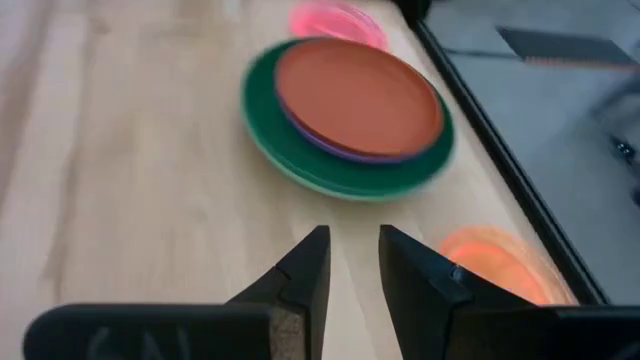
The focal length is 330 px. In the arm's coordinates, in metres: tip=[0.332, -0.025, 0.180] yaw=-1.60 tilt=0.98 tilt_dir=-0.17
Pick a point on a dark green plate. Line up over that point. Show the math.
Dark green plate: at (350, 180)
Spot straight below the gripper: (283, 335)
Error right in the picture ≈ 0.050 m
Error up in the picture ≈ 0.131 m
Picture right, in the arm's axes = (cos(yaw), sin(yaw)) = (cos(-1.60), sin(-1.60)) = (-0.029, -1.000)
Picture up, in the arm's axes = (-sin(yaw), cos(yaw)) = (1.000, -0.029)
Move = error right · picture right + error up · picture up = 0.050 · (-0.029, -1.000) + 0.131 · (1.000, -0.029) = (0.130, -0.054) m
New position = tip + move = (0.332, -0.025) + (0.130, -0.054) = (0.462, -0.079) m
Length of the move = √(0.130² + (-0.054)²) = 0.141 m
Lined up before moving (within 0.02 m)? 0.141 ≥ 0.02, so no
